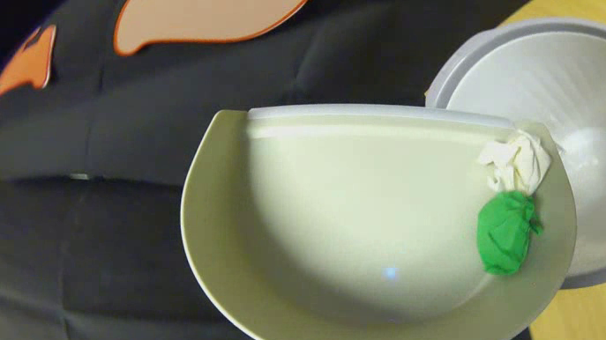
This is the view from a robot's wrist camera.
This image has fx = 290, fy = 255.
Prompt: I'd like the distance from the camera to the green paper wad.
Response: 100 mm

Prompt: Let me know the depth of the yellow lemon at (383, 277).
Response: Not in the image

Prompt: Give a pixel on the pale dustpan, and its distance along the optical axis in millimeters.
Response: (347, 227), 139 mm

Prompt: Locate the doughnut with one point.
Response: Doughnut not visible

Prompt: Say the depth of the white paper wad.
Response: 114 mm

